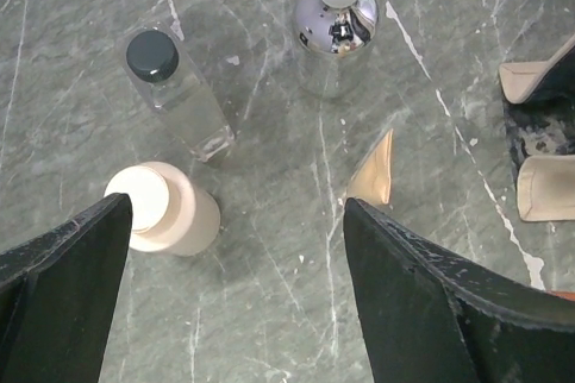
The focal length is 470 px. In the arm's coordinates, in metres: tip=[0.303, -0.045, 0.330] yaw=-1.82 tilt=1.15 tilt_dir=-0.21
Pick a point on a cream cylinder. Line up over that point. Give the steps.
Cream cylinder: pixel (176, 215)
Spot straight below the gripper: (281, 256)
Gap right in the picture: about -0.072 m
Gap up in the picture: about 0.023 m
Picture right, in the arm's axes = (cos(yaw), sin(yaw)) = (cos(-1.82), sin(-1.82)) = (-0.247, -0.969)
Picture up, in the arm's axes = (-sin(yaw), cos(yaw)) = (0.969, -0.247)
Move = gap right * picture right + gap up * picture up = -0.072 * (-0.247, -0.969) + 0.023 * (0.969, -0.247) = (0.040, 0.064) m
New position = tip + move = (0.303, -0.045) + (0.040, 0.064) = (0.343, 0.019) m
Distance to move = sqrt(0.040^2 + 0.064^2) = 0.075 m
Already lined up (within 0.02 m)? 0.075 >= 0.02, so no
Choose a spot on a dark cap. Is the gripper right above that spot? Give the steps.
Dark cap: pixel (152, 54)
Spot straight below the gripper: (281, 256)
Gap right in the picture: about -0.079 m
Gap up in the picture: about 0.128 m
Picture right, in the arm's axes = (cos(yaw), sin(yaw)) = (cos(-1.82), sin(-1.82)) = (-0.247, -0.969)
Picture up, in the arm's axes = (-sin(yaw), cos(yaw)) = (0.969, -0.247)
Move = gap right * picture right + gap up * picture up = -0.079 * (-0.247, -0.969) + 0.128 * (0.969, -0.247) = (0.144, 0.045) m
New position = tip + move = (0.303, -0.045) + (0.144, 0.045) = (0.447, 0.000) m
Distance to move = sqrt(0.144^2 + 0.045^2) = 0.151 m
Lined up (within 0.02 m)? 0.151 >= 0.02, so no
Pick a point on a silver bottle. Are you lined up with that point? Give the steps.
Silver bottle: pixel (335, 13)
Spot straight below the gripper: (281, 256)
Gap right in the picture: about 0.052 m
Gap up in the picture: about 0.177 m
Picture right, in the arm's axes = (cos(yaw), sin(yaw)) = (cos(-1.82), sin(-1.82)) = (-0.247, -0.969)
Picture up, in the arm's axes = (-sin(yaw), cos(yaw)) = (0.969, -0.247)
Move = gap right * picture right + gap up * picture up = 0.052 * (-0.247, -0.969) + 0.177 * (0.969, -0.247) = (0.159, -0.094) m
New position = tip + move = (0.303, -0.045) + (0.159, -0.094) = (0.462, -0.139) m
Distance to move = sqrt(0.159^2 + (-0.094)^2) = 0.185 m
Lined up (within 0.02 m)? 0.185 >= 0.02, so no
